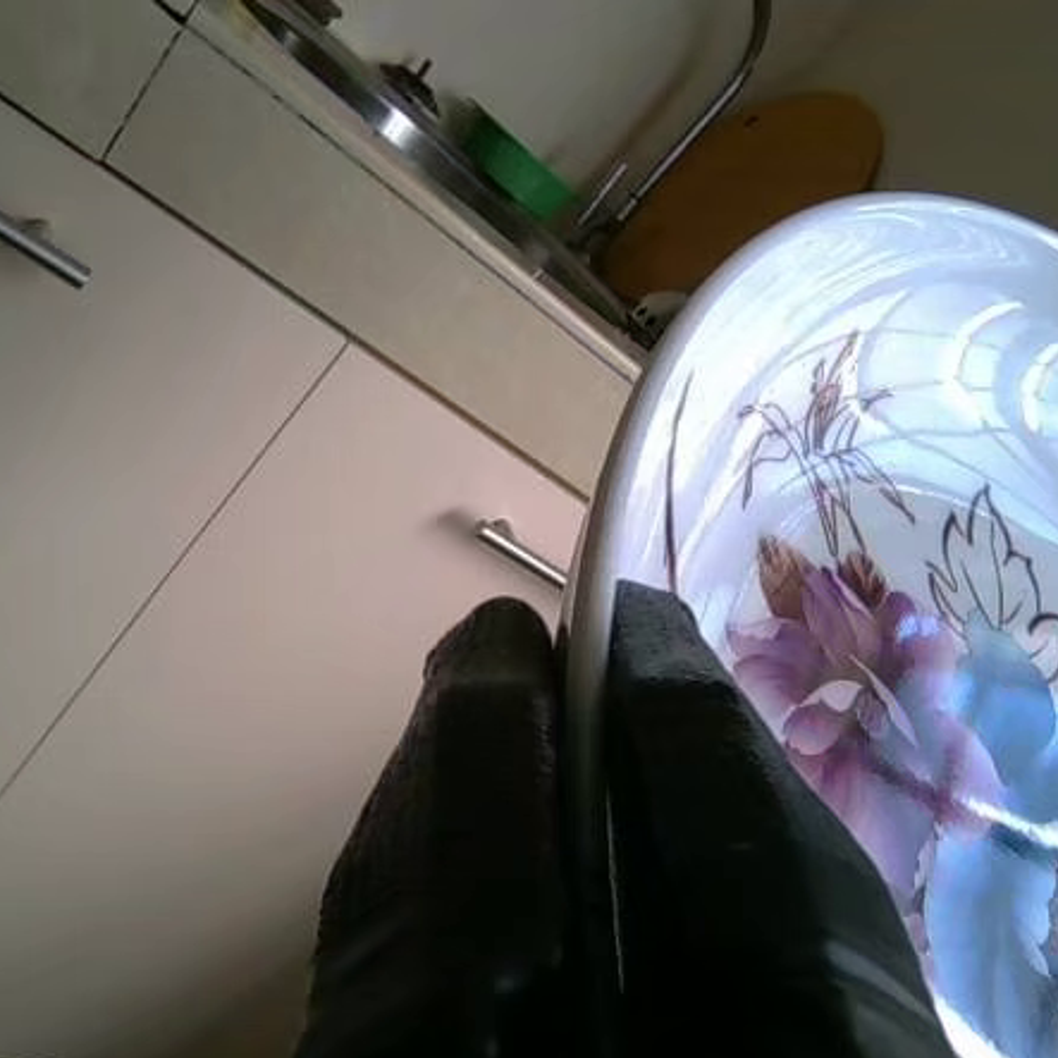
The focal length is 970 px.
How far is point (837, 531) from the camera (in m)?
0.146
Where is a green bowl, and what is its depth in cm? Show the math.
Location: (509, 165)
Edges: (470, 129), (559, 209)
Size in the image = √((559 - 470)² + (209 - 129)²) = 120 px
True size ≈ 11.4 cm
Distance from the camera = focal length · true size / size in the image = 970 · 11.4 / 120 = 92.2 cm
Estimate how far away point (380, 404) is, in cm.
52.7
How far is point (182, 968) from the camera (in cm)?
79.8
